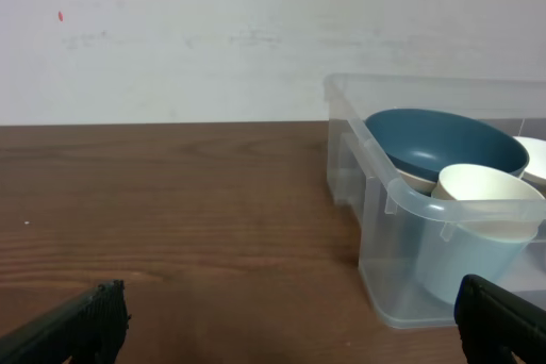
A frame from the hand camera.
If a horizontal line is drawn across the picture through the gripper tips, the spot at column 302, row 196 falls above it.
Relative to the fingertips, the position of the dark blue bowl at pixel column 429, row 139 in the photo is higher.
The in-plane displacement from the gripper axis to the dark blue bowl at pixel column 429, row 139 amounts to 185 mm right and 84 mm down.
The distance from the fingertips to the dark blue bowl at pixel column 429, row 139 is 399 mm.
